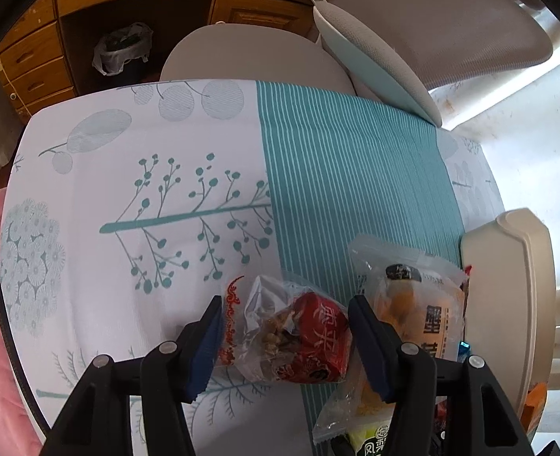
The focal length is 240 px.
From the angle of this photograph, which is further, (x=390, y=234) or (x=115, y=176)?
(x=390, y=234)

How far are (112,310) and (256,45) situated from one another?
633mm

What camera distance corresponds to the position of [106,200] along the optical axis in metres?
0.12

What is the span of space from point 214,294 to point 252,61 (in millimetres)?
539

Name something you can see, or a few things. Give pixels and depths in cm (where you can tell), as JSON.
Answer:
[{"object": "grey office chair", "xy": [437, 32]}, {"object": "red snack packet", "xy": [295, 339], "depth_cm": 10.2}]

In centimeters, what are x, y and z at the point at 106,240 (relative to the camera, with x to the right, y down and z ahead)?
(-9.8, 0.6, 11.1)

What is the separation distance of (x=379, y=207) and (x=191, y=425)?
0.20 metres

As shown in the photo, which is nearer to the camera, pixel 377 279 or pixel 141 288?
pixel 141 288

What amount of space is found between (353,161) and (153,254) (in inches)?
6.27

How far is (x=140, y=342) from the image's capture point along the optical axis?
103mm

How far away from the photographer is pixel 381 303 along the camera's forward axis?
12.5 cm

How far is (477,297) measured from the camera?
0.19m

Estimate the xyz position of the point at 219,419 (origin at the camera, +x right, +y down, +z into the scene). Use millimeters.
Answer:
(-35, 108, 103)

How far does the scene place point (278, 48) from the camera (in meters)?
0.50

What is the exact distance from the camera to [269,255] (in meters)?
0.14

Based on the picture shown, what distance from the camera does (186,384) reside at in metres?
0.06

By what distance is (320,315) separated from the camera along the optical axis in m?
0.11

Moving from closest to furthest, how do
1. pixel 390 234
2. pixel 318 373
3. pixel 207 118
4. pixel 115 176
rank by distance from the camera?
pixel 318 373 → pixel 115 176 → pixel 207 118 → pixel 390 234
